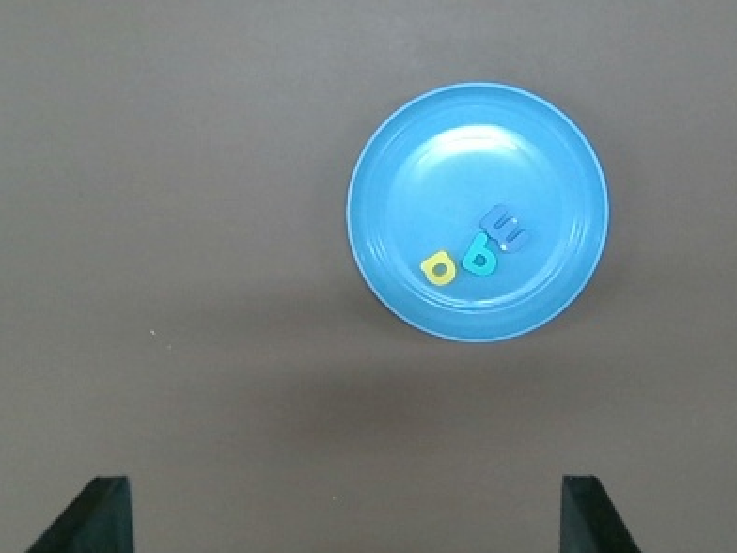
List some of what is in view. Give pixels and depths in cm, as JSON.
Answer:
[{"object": "blue plate", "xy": [478, 142], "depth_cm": 55.7}]

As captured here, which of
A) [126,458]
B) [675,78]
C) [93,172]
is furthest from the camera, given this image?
[126,458]

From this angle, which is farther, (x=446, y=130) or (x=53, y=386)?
(x=53, y=386)

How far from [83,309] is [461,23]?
0.382 meters

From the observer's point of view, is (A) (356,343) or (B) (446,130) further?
(A) (356,343)

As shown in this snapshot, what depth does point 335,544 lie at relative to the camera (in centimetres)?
63.0

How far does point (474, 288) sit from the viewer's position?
576mm

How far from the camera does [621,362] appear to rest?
1.924ft

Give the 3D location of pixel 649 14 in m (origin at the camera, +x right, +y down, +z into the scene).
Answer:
(0.217, -0.202, 0.537)

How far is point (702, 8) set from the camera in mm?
534

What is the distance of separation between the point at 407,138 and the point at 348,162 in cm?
5.1

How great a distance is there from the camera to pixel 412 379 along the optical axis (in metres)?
0.600

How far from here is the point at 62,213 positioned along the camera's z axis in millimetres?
594

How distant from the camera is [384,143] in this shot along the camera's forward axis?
21.75 inches

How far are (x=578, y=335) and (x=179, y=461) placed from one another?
345 millimetres

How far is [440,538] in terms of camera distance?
623 mm

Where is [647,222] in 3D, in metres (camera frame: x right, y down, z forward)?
(0.221, -0.042, 0.566)

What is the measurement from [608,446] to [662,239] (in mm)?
175
